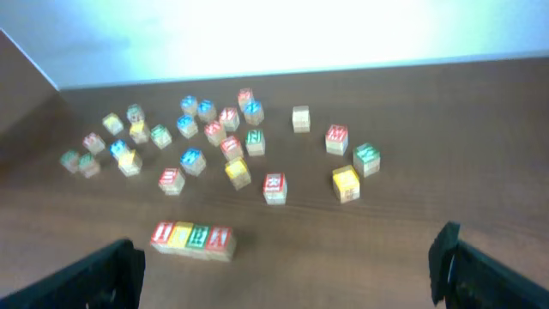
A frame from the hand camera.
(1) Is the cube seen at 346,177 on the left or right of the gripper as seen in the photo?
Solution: For the cube seen at 346,177, it's right.
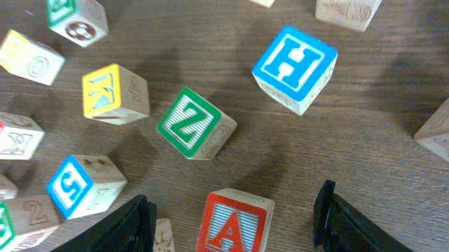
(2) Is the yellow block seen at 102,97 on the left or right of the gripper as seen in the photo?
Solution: For the yellow block seen at 102,97, it's left.
